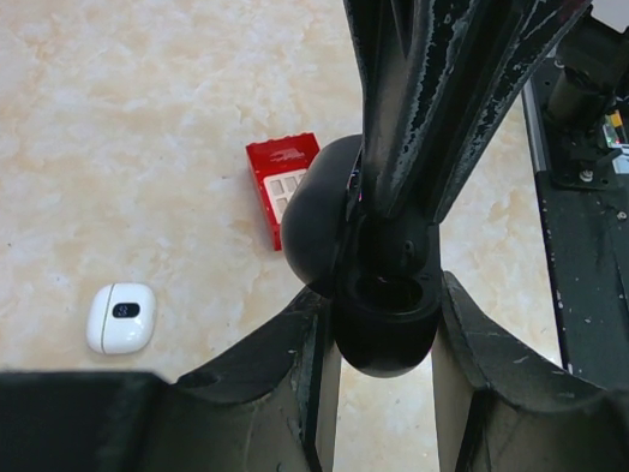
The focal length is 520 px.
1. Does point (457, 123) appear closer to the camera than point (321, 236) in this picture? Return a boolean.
true
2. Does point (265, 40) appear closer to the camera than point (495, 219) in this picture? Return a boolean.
false
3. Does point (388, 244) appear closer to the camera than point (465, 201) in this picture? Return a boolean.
true
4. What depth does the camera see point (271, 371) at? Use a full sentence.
Measured from the camera, point (271, 371) is 8.1 centimetres away.
